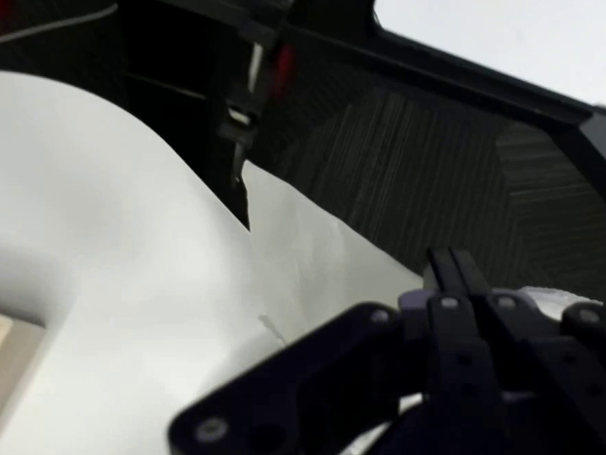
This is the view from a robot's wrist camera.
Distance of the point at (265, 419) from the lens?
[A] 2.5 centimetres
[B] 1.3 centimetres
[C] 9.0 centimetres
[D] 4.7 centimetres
C

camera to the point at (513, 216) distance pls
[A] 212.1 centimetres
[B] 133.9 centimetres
B

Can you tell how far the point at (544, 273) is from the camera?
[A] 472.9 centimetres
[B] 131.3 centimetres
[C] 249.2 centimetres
B

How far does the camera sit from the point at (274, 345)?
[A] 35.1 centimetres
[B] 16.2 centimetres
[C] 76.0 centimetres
A

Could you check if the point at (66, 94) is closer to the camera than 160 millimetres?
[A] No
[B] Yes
A

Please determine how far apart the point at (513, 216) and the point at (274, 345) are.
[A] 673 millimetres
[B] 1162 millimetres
B

